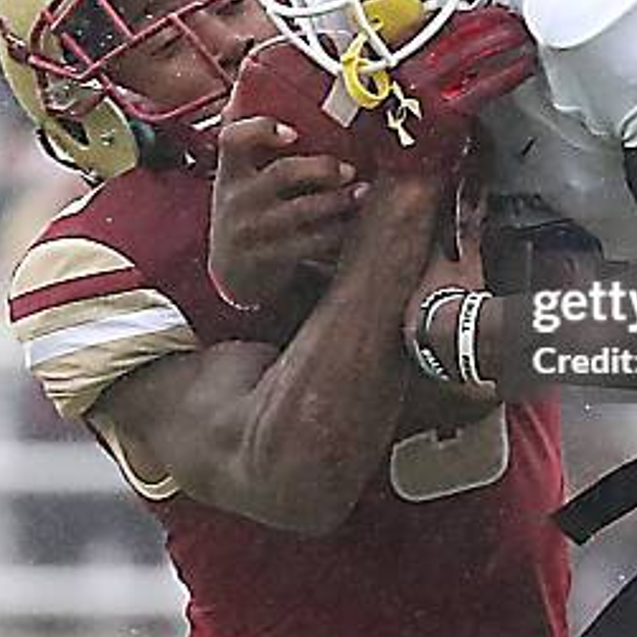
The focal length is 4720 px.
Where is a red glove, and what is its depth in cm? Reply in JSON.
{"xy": [450, 92], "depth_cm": 326.2}
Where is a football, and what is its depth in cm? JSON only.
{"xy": [303, 105], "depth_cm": 336.2}
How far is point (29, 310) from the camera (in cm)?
360.5
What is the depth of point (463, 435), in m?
3.625
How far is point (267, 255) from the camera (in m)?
3.367
